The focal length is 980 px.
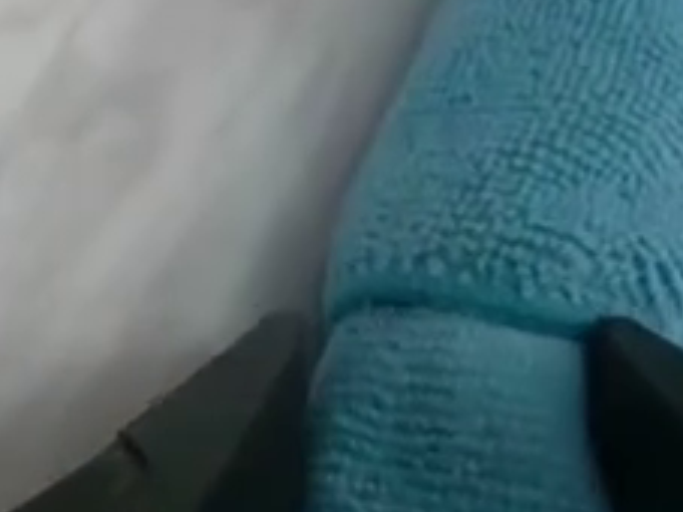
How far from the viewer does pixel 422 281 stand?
0.104 m

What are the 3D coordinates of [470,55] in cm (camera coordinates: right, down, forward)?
(1.7, -2.6, 12.6)

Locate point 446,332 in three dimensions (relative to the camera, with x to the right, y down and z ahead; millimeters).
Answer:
(11, 8, 101)

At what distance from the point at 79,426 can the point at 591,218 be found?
0.059 meters

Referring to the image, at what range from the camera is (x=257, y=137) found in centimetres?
11.8

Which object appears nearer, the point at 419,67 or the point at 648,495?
the point at 648,495

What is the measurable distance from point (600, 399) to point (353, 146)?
0.049 meters

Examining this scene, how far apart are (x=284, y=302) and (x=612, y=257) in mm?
40

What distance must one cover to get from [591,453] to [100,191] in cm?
5.6

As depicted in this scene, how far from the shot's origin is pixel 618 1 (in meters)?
0.130

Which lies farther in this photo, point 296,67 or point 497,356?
point 296,67

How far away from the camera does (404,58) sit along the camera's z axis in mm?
138

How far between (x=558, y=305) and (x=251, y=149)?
4.1 centimetres

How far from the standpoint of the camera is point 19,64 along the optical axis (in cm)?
9.6

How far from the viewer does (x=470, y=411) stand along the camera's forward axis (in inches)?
3.84

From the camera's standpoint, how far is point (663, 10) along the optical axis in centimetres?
13.2

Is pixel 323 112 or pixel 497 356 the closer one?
pixel 497 356

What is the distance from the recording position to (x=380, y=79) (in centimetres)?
13.5

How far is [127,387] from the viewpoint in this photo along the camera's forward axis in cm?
10.4

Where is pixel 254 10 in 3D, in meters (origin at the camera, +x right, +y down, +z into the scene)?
(-0.011, -0.030, 0.119)
